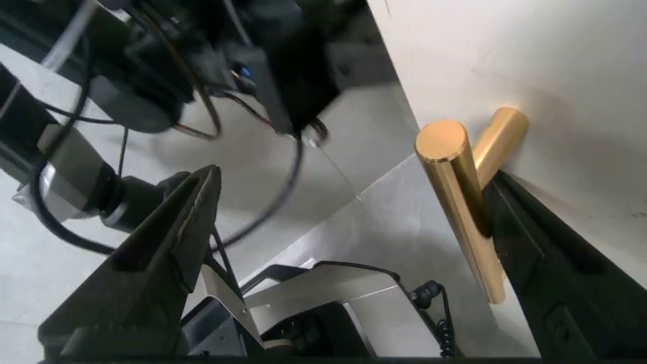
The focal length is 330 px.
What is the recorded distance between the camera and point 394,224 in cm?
86.3

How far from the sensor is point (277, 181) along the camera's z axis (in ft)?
2.657

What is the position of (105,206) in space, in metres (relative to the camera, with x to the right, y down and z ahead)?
(-0.308, 0.035, 0.469)

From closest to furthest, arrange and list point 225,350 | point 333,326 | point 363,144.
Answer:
point 225,350, point 333,326, point 363,144

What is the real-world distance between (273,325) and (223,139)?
1.237ft

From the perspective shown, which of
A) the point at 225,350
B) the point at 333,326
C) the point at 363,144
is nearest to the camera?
the point at 225,350

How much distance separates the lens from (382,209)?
901 mm

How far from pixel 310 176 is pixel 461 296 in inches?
17.34

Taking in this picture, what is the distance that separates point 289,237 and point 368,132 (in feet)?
1.303

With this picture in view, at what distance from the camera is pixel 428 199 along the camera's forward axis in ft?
2.767

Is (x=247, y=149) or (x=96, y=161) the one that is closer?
(x=96, y=161)

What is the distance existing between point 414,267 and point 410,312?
0.271 meters

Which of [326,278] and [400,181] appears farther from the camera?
[400,181]

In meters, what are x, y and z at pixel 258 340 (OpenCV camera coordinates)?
(-0.082, 0.204, 0.425)

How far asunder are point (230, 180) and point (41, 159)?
0.395 metres

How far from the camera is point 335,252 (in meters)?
0.935

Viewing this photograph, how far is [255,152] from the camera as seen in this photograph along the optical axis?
72.4 cm

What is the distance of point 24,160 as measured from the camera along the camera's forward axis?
36.1 cm

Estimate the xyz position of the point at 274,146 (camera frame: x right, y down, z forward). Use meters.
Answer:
(-0.105, -0.079, 0.734)

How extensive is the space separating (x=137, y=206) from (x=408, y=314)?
1.478 ft

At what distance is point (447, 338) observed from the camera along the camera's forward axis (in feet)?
1.625

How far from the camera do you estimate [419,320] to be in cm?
52.0

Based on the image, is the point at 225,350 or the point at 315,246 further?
the point at 315,246
